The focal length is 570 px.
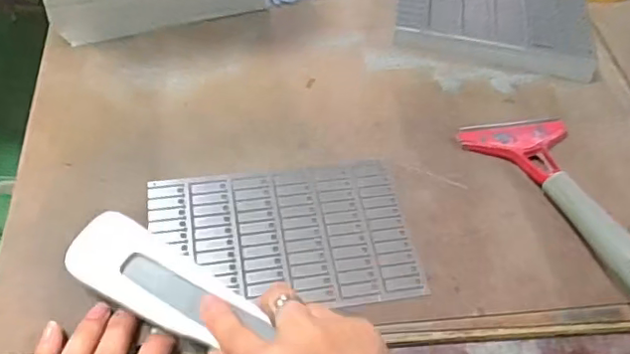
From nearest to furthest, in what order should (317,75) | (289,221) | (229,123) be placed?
(289,221), (229,123), (317,75)

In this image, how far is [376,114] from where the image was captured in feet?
1.648

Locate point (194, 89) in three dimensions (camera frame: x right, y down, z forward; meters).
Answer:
(-0.106, -0.076, 0.498)

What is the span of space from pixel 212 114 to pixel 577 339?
1.097ft

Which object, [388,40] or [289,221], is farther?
[388,40]

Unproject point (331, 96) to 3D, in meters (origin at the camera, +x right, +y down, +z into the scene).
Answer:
(0.015, -0.072, 0.509)

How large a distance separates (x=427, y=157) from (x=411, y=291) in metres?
0.128

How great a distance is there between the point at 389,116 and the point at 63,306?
298 millimetres

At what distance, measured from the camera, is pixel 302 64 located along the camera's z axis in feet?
1.742

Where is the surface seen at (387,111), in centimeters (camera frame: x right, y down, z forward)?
(6.4, -5.8, 50.6)

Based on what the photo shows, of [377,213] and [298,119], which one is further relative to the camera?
[298,119]

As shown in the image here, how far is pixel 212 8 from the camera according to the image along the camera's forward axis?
54.5cm

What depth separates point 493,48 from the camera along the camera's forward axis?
1.785ft

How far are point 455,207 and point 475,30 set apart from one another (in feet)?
0.647

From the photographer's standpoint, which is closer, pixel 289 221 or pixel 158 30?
pixel 289 221

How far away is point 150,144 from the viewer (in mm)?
455

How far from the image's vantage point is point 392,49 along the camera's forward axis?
0.547 metres

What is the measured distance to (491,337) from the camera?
0.402 meters

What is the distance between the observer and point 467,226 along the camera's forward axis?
0.442 metres

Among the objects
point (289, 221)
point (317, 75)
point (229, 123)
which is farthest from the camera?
point (317, 75)

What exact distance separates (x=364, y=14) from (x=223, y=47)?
150 millimetres

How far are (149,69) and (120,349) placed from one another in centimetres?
26.1

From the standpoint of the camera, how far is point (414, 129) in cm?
49.8
